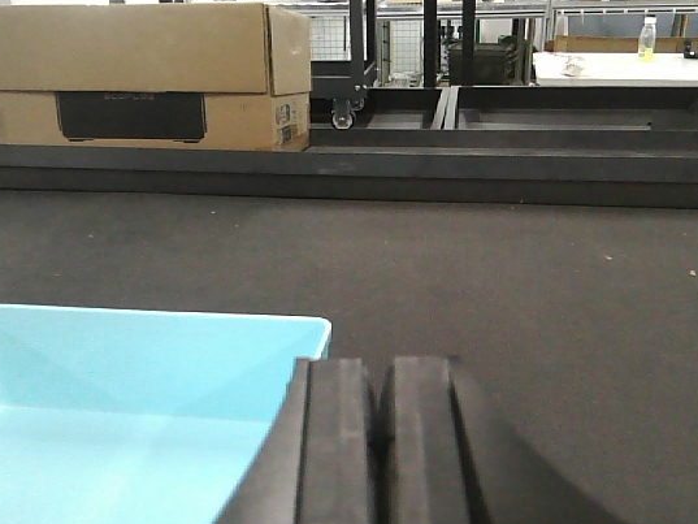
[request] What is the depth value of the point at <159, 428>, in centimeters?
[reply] 55.2 centimeters
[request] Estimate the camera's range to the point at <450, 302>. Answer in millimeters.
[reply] 717 millimeters
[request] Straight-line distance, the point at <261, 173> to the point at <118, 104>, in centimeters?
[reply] 25.6 centimeters
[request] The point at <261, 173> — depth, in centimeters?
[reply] 101.8 centimeters
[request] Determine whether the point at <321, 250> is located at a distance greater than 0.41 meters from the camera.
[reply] Yes
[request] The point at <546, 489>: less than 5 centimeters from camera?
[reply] No
